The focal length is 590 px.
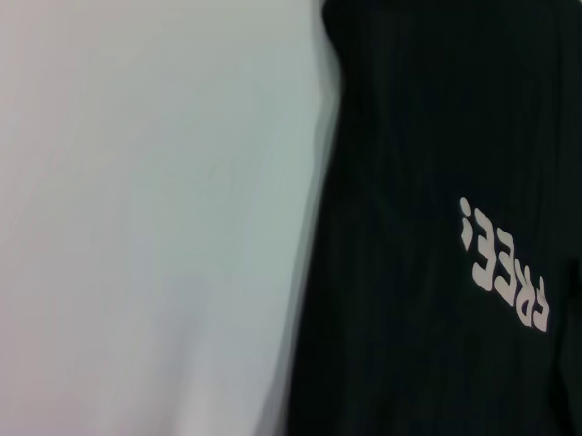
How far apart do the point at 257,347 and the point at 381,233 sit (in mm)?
102

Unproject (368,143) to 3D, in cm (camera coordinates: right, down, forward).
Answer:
(3.8, -3.7, 29.4)

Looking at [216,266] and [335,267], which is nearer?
[216,266]

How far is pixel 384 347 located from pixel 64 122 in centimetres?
18.3

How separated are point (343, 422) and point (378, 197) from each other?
0.361 feet

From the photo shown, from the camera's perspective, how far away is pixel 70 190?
170mm

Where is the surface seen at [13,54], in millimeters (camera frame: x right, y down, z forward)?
(-76, -45, 162)

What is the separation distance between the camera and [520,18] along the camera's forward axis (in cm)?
55.3

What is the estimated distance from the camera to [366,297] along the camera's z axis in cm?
27.7

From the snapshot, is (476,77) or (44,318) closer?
(44,318)

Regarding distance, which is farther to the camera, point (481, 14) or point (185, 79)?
point (481, 14)

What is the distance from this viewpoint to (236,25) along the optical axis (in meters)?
0.241

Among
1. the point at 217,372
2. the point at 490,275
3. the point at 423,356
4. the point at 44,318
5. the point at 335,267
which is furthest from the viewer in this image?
the point at 490,275

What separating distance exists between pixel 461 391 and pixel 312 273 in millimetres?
150

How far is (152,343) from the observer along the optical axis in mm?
184

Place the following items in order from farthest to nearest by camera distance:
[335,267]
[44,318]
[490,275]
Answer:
[490,275], [335,267], [44,318]

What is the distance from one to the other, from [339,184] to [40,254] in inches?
6.00

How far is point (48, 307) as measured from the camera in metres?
0.159

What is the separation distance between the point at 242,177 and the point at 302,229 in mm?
41

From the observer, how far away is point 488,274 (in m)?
0.406

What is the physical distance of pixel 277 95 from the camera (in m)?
0.255

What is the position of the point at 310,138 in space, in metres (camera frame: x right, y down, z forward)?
(0.009, -0.037, 0.270)

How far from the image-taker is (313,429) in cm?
23.7
